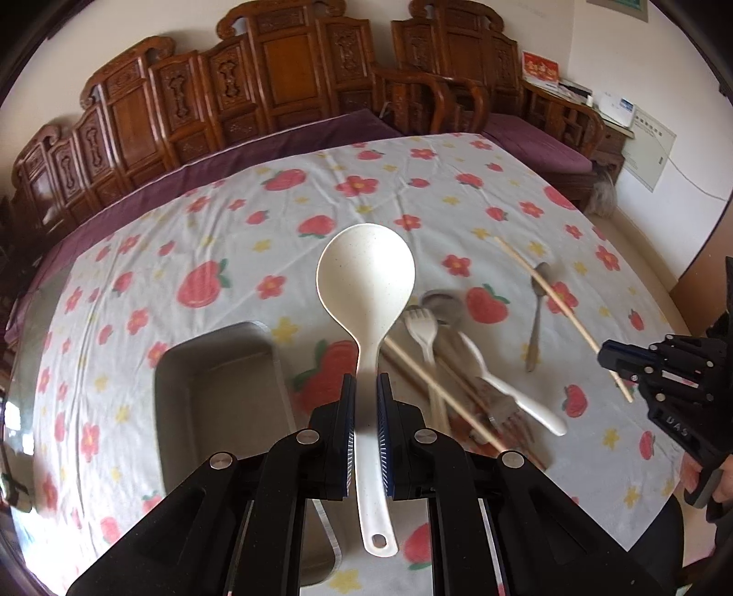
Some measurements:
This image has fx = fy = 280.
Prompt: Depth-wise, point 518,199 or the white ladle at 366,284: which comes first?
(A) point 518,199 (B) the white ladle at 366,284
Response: B

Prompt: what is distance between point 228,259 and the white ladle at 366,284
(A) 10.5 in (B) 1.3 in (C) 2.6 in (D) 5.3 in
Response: A

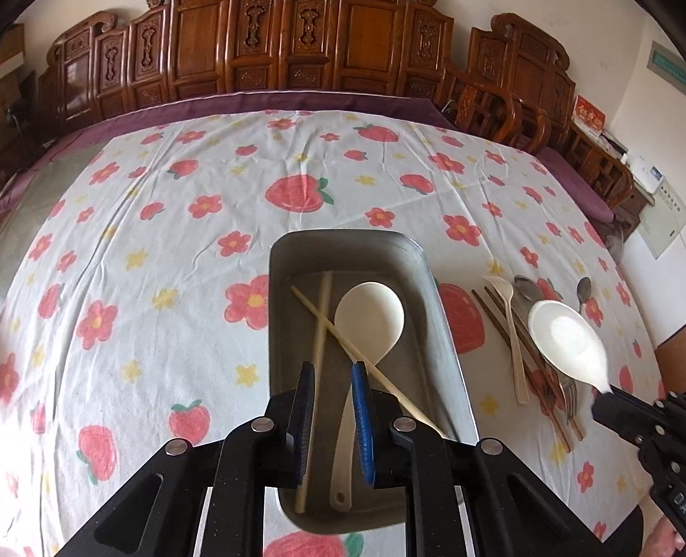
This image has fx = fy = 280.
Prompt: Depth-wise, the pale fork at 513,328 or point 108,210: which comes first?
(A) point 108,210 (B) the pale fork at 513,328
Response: B

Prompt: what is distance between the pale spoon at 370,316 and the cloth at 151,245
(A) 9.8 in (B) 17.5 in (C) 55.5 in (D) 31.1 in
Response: A

